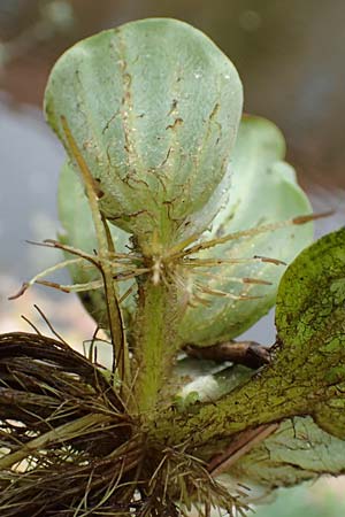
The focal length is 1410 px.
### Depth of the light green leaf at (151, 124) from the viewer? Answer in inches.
7 in

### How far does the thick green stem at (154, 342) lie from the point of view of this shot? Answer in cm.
18 cm

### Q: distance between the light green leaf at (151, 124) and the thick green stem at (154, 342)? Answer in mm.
28 mm

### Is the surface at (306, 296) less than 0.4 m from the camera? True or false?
true

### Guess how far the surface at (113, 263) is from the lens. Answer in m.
0.17 m

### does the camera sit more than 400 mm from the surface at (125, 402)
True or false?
false

